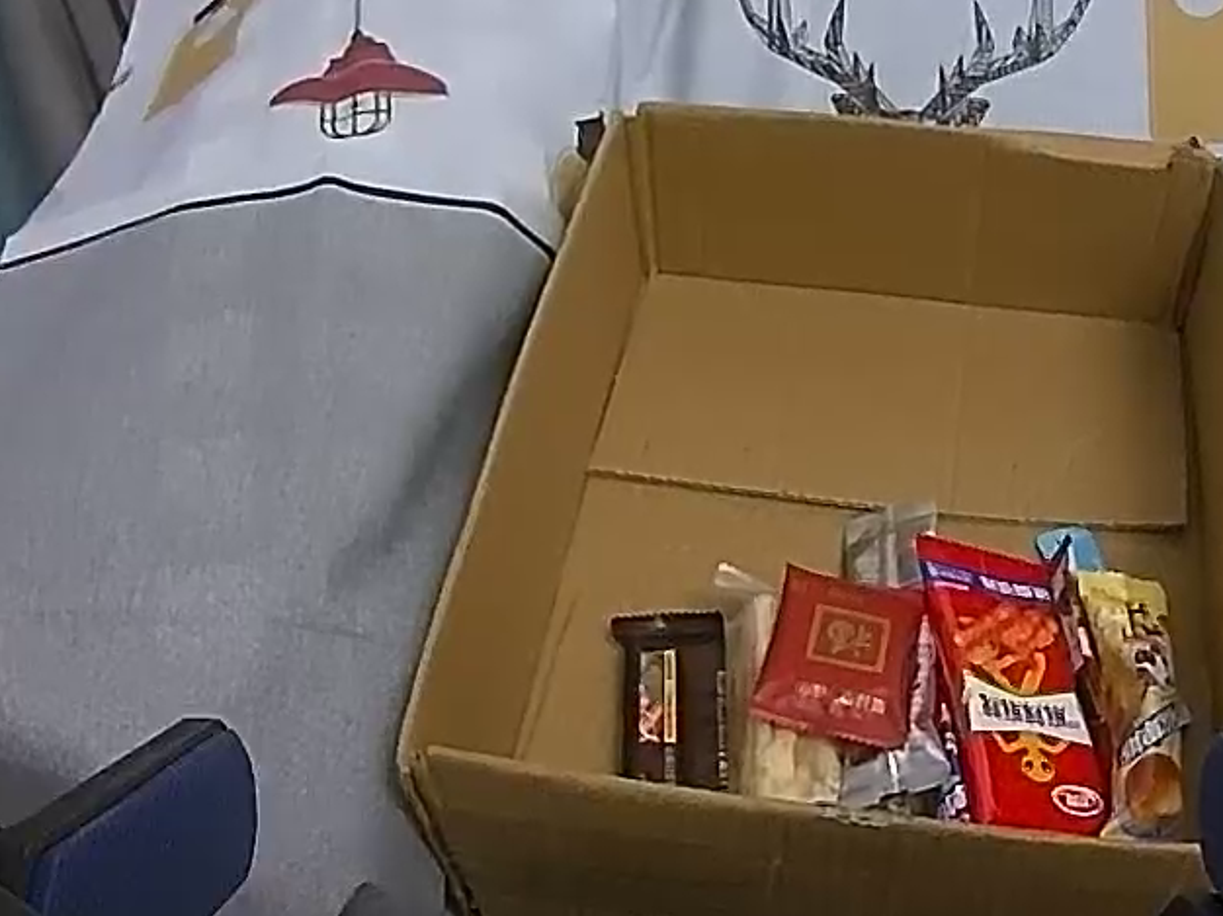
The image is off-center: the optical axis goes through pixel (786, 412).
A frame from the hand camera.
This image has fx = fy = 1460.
[request] Along the camera axes (x right, y down, z forward), how far is the dark bar from the camera in each direction? Give signed values in centimeters.
[reply] -2.7, 12.1, 55.0
